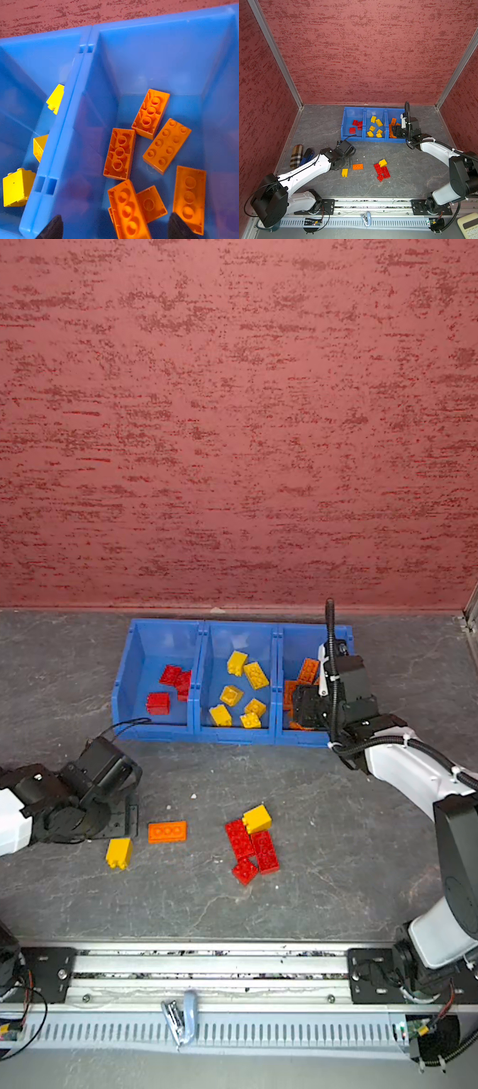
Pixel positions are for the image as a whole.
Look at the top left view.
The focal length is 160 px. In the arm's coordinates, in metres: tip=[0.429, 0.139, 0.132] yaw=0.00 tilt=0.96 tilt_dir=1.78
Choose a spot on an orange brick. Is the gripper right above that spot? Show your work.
Orange brick: at (128, 217)
Where the gripper would land: (134, 221)
Offset right in the image: about -0.006 m
Offset up in the image: about 0.003 m
Image right, in the arm's axes = (cos(yaw), sin(yaw)) = (cos(0.00), sin(0.00)) = (1.000, 0.000)
Image up, in the arm's axes = (-sin(yaw), cos(yaw)) = (0.000, 1.000)
Move = offset right * image right + offset up * image up = -0.006 * (1.000, 0.000) + 0.003 * (0.000, 1.000) = (-0.006, 0.003) m
New position = tip + move = (0.429, 0.139) + (-0.006, 0.003) = (0.423, 0.142) m
Length of the move = sqrt((-0.006)^2 + 0.003^2) = 0.007 m
Lined up (within 0.02 m)? 0.007 < 0.02, so yes
